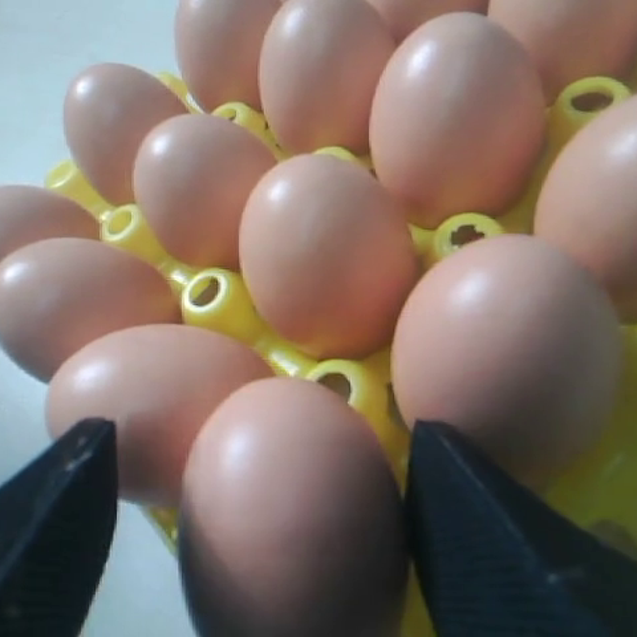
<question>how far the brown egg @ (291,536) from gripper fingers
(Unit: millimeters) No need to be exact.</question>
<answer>around 23 mm</answer>
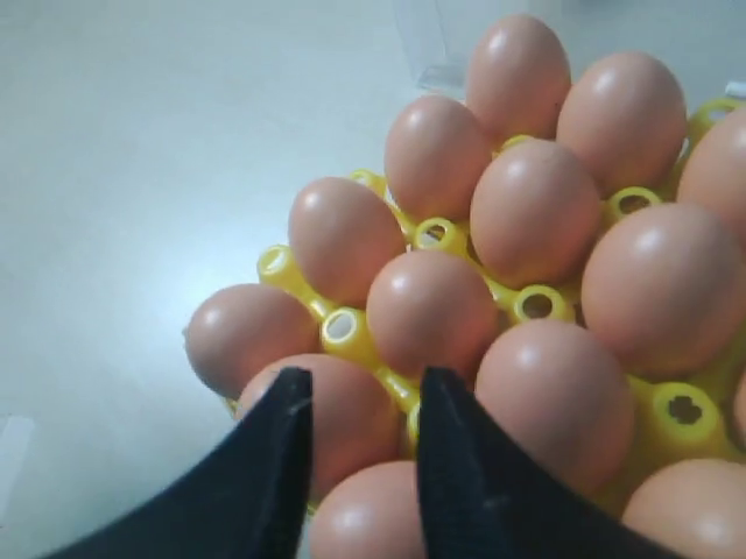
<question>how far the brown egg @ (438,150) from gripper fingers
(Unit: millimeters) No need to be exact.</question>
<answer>around 117 mm</answer>
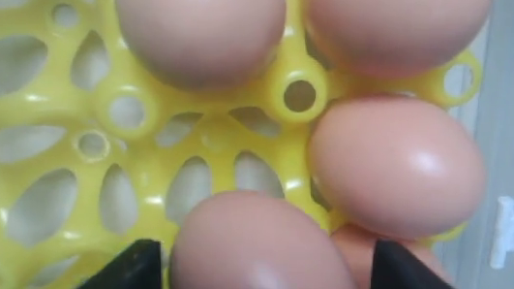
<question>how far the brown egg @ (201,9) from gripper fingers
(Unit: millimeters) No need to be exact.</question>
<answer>around 65 mm</answer>
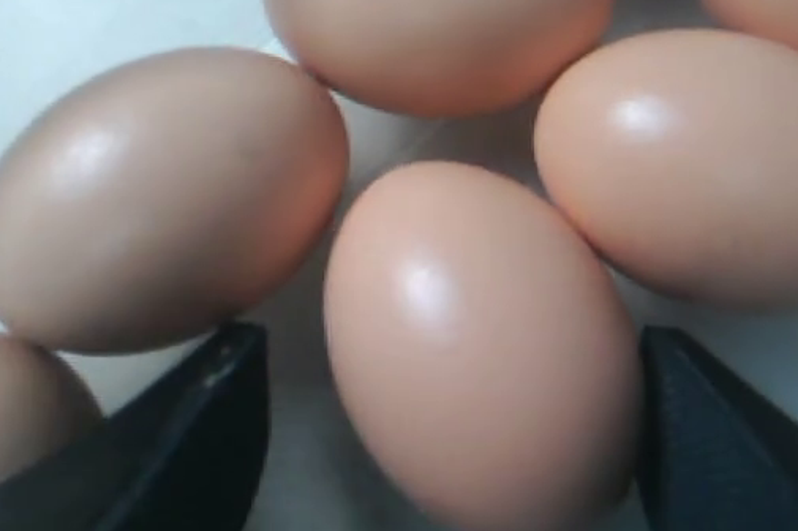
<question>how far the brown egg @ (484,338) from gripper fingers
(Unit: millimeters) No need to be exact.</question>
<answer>around 20 mm</answer>
